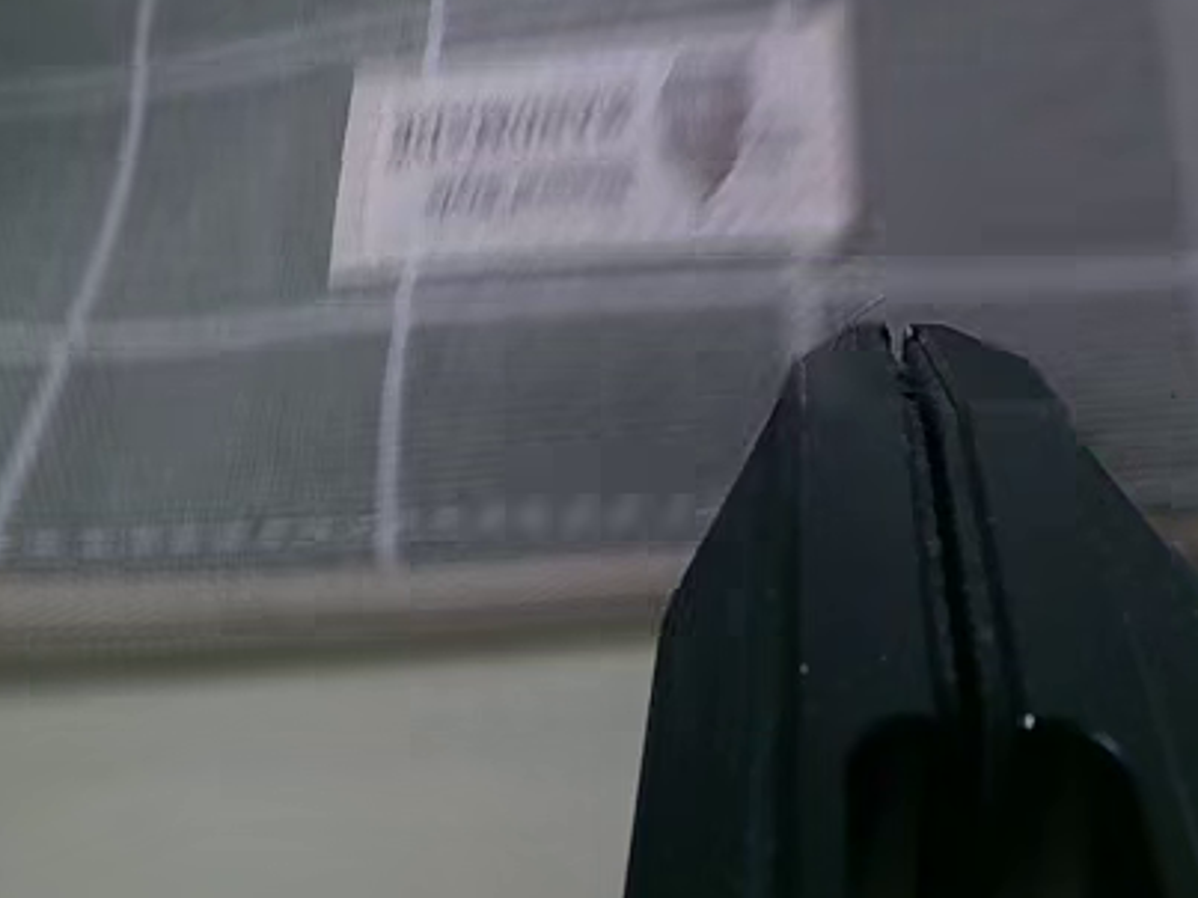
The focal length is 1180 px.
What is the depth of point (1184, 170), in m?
0.11
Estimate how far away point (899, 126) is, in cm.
11.4
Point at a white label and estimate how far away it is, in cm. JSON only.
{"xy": [703, 141], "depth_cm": 11.6}
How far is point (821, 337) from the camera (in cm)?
10.7
